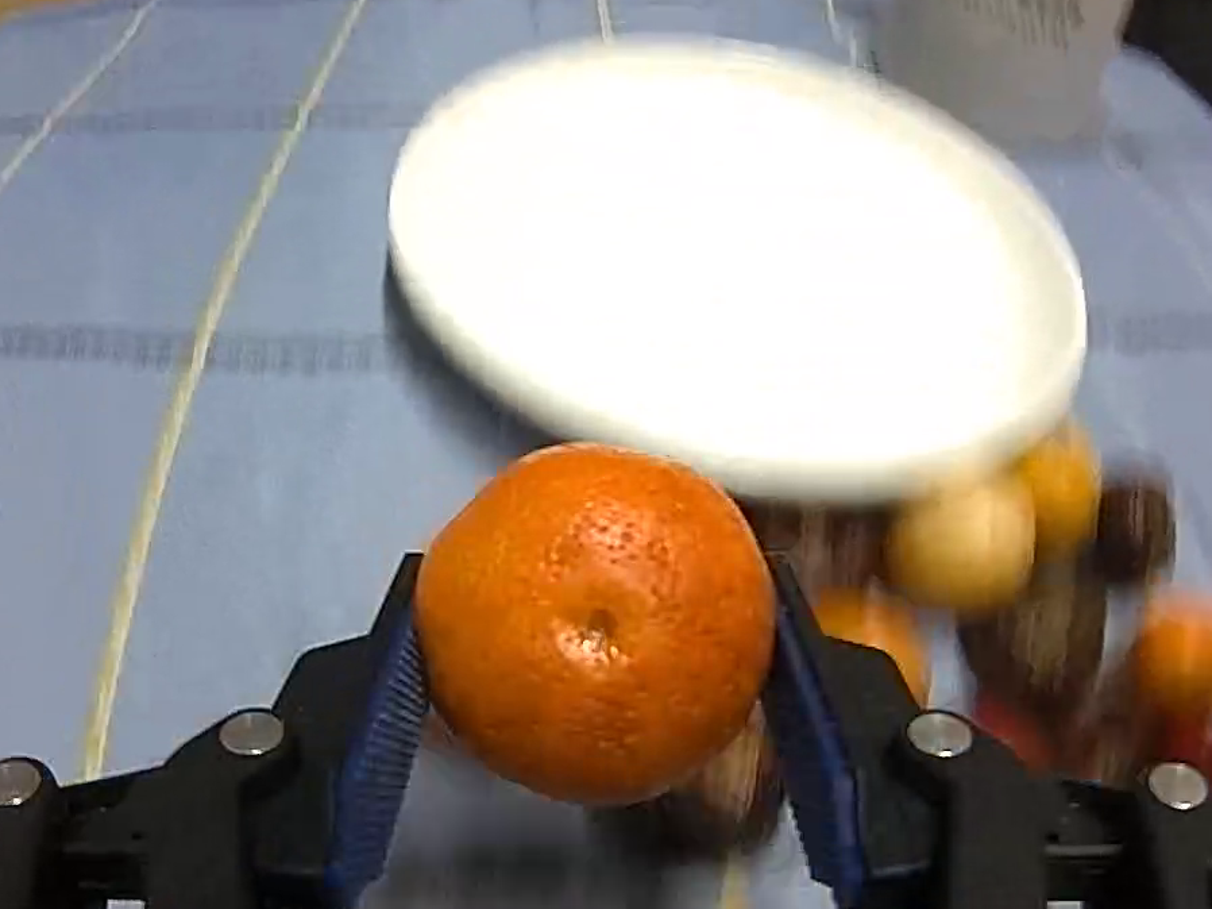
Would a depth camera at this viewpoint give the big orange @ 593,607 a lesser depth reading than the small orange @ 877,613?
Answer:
yes
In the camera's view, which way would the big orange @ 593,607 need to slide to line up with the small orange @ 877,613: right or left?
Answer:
right
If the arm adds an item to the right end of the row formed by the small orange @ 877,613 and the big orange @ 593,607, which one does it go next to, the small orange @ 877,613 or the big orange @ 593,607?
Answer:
the small orange
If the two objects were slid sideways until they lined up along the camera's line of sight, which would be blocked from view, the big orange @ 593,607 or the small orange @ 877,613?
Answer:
the small orange
